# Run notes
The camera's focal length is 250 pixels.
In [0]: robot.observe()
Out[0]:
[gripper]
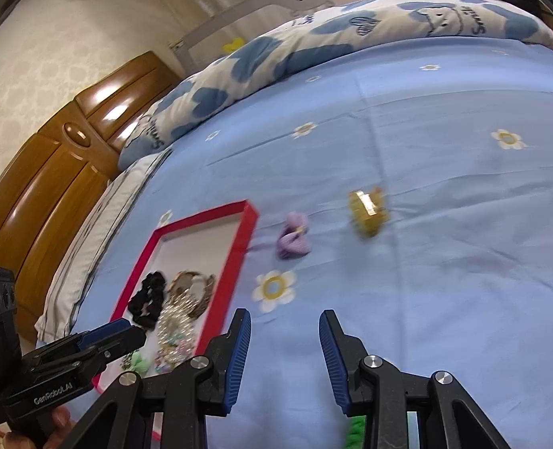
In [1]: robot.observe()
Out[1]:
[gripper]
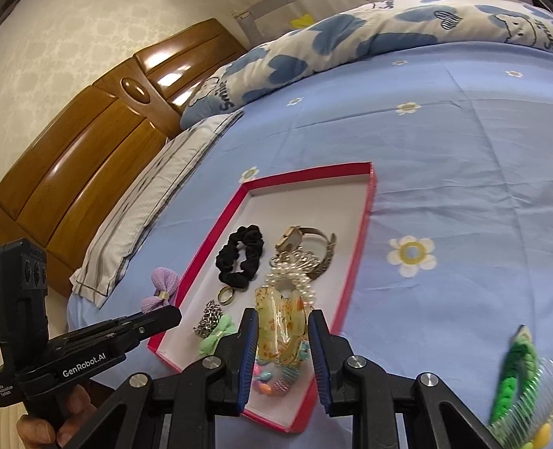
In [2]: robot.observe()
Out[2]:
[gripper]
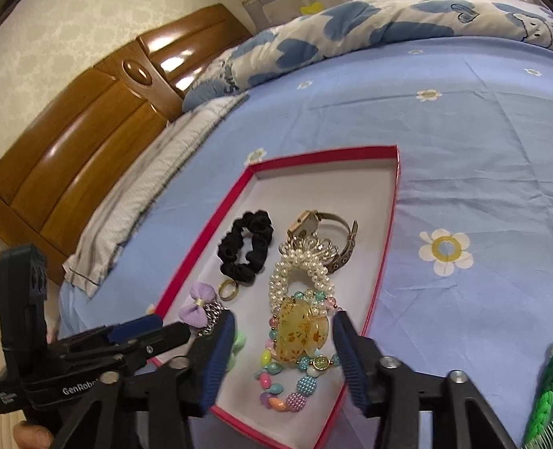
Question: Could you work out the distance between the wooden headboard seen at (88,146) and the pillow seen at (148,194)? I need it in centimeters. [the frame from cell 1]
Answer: Best guess: 51.0 cm.

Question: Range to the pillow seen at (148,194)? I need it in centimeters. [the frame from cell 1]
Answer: That's 60.9 cm.

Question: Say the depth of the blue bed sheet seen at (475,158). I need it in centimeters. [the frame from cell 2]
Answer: I'd say 19.5 cm.

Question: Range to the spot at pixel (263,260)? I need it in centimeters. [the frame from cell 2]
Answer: It's about 23.9 cm away.

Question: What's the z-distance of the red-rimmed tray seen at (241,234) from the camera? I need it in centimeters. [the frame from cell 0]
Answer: That's 27.8 cm.

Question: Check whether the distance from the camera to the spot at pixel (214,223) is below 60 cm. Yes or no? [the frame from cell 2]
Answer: Yes.

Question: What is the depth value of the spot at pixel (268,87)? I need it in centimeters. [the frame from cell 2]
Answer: The camera is 72.0 cm from the spot at pixel (268,87).

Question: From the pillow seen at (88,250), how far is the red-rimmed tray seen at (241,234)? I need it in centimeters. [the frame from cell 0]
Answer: That's roughly 56.6 cm.

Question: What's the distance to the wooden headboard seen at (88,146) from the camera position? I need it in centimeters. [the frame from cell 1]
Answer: It's 75.9 cm away.

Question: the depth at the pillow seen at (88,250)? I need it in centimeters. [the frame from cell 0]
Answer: 54.9 cm from the camera.

